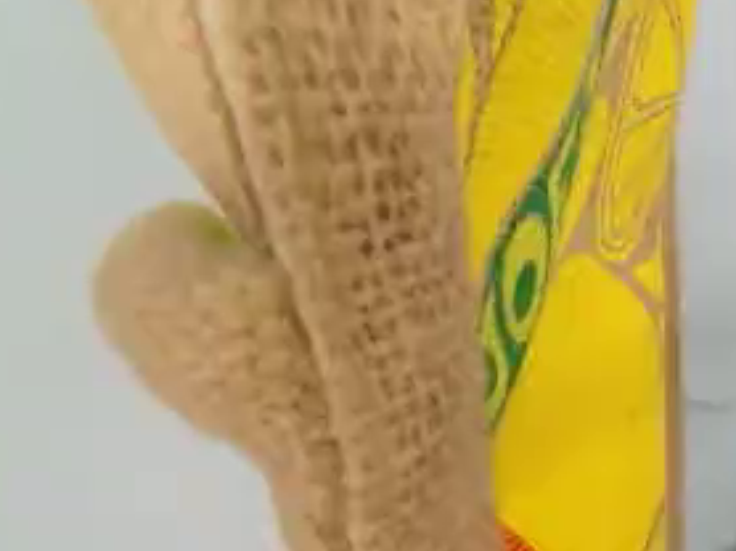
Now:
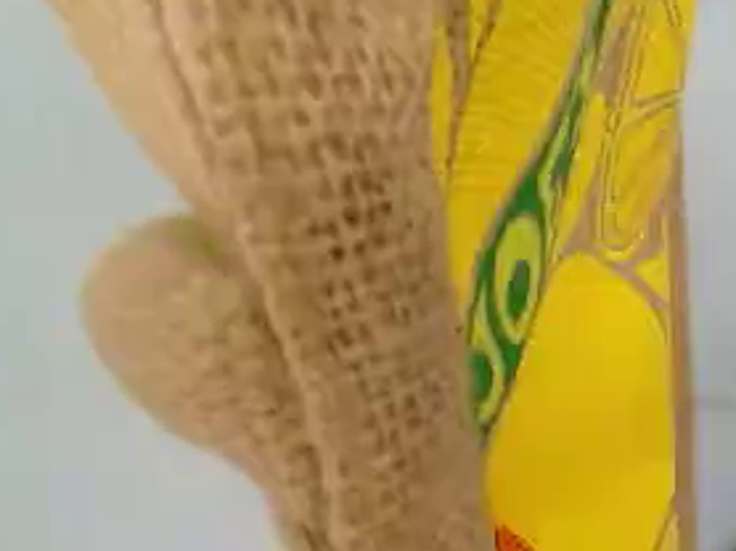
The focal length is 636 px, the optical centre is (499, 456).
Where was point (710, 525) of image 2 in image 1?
[699, 532]
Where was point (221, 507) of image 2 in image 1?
[157, 528]
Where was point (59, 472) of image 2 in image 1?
out of view
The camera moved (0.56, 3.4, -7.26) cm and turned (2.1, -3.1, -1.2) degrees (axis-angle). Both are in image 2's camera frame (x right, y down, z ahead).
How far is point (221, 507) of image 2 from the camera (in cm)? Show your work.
In image 1: (157, 528)
Lens distortion: small
Corrected for the turn = (157, 528) rotated by (-2.1, 3.1, 1.2) degrees = (197, 543)
Shift in y = 543 - 507 = 36 px
Pixels from centre = 543 - 456 = 87 px
Depth = (focal length * move down - pixels from centre * move ahead) / shift = (636 * 3.4 - 87 * (-7.26)) / 36 = (2162.4 - (-631.62)) / 36 = 2794.02 / 36 = 77.6 cm
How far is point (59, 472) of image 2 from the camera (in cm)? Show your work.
In image 1: out of view, so can't triangulate
Estimated depth ≈ 77.1 cm
